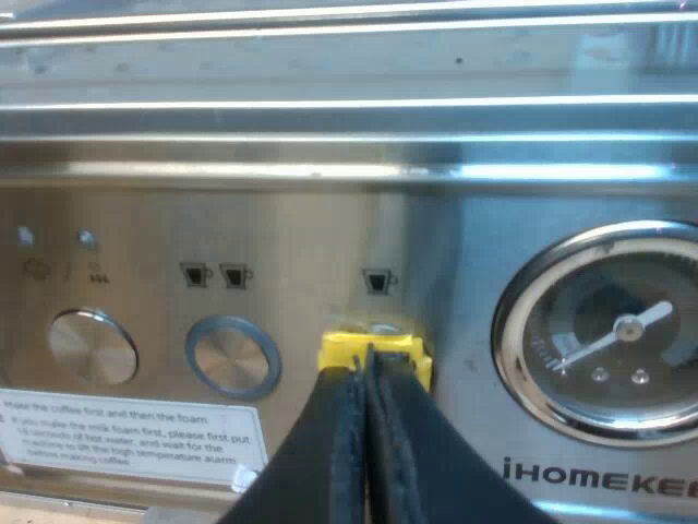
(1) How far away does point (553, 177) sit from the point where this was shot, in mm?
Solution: About 162 mm from the camera.
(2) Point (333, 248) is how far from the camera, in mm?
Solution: Maybe 177 mm.
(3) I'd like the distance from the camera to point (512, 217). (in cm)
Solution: Its depth is about 16.7 cm.
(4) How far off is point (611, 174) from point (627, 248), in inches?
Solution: I'd say 0.7 in.
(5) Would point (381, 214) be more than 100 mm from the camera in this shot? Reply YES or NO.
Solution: YES
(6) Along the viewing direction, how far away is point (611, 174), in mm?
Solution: Close to 161 mm.
